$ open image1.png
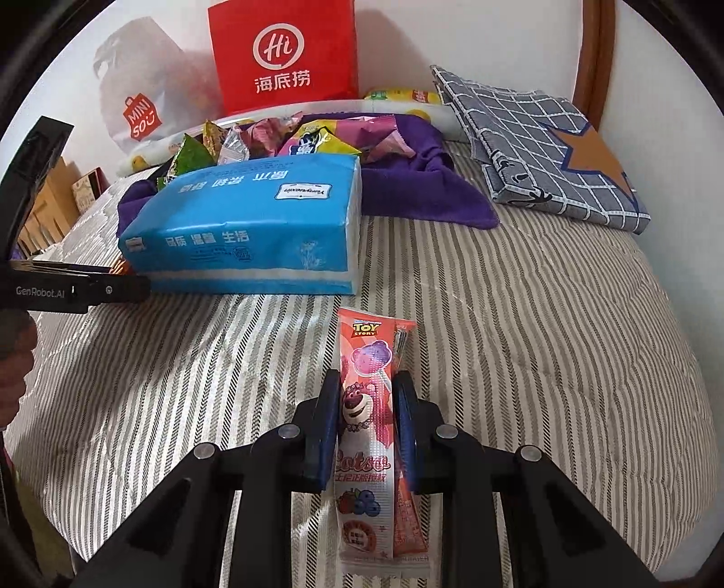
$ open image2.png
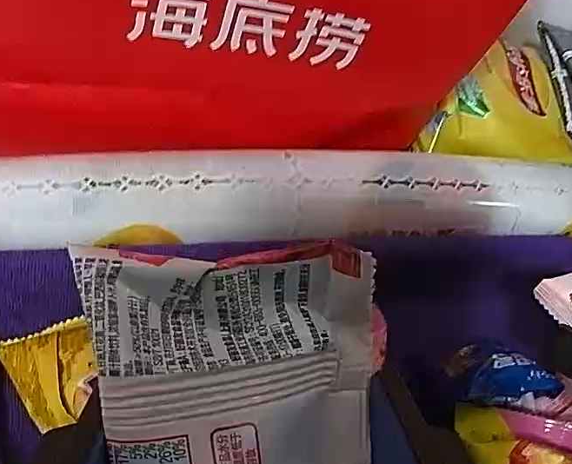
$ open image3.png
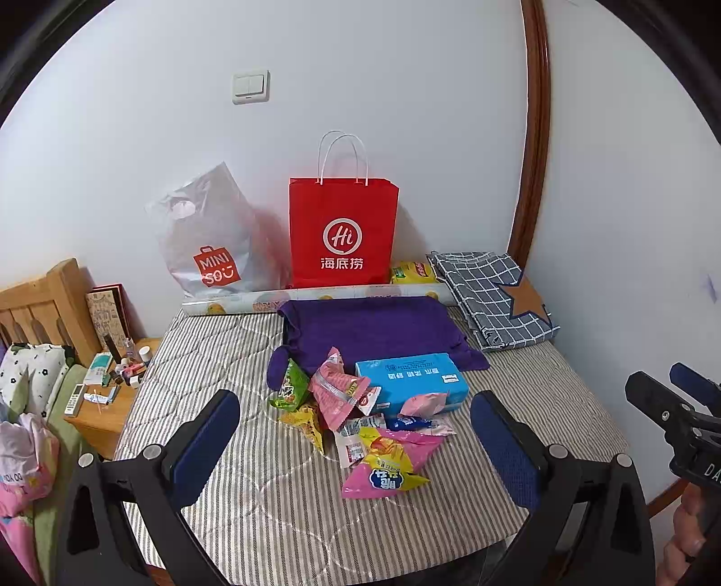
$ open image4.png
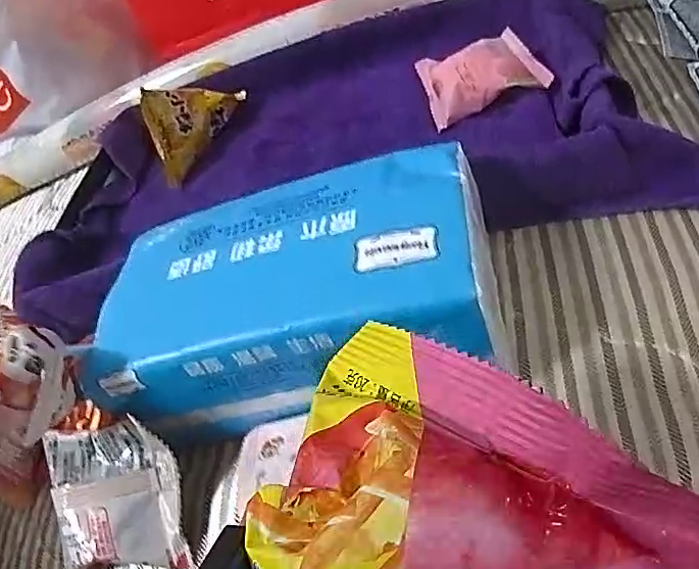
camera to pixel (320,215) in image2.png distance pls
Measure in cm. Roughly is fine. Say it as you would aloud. Twenty-two centimetres.
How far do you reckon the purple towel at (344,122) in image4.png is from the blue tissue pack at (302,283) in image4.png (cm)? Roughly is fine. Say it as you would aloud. Twenty-one centimetres.
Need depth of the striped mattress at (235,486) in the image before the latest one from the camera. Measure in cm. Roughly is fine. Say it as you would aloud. Twenty-seven centimetres.
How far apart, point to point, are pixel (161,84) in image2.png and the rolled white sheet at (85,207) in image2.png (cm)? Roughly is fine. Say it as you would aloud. Seven centimetres.
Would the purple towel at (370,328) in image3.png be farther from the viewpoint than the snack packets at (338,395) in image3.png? Yep.
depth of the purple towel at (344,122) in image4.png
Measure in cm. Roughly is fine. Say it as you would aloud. Thirty-nine centimetres.
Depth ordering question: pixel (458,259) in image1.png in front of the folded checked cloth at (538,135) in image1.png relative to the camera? Yep.
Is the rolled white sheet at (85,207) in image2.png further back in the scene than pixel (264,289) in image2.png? Yep.
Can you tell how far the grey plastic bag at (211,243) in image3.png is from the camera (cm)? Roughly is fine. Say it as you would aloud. Fifty centimetres.
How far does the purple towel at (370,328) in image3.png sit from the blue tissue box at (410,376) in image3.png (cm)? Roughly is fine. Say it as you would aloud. Twenty centimetres.
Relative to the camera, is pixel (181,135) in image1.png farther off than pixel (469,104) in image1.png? Yep.
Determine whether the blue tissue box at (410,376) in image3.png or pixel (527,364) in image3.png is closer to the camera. The blue tissue box at (410,376) in image3.png.
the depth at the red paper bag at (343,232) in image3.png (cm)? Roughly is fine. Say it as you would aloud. Fifty-eight centimetres.
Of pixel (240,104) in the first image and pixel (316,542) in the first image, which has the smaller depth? Pixel (316,542) in the first image.
